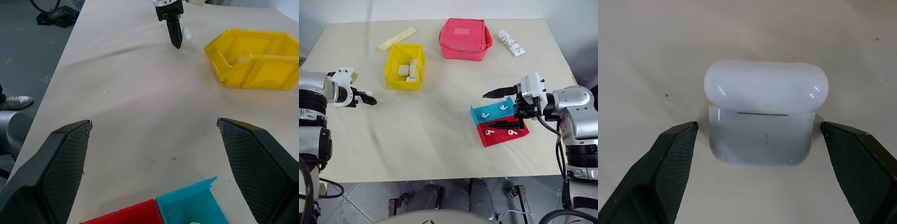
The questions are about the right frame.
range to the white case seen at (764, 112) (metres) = 0.08
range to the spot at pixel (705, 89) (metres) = 0.08
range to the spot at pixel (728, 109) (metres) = 0.08
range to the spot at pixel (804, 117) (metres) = 0.08
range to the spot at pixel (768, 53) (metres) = 0.10
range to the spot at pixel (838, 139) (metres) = 0.08
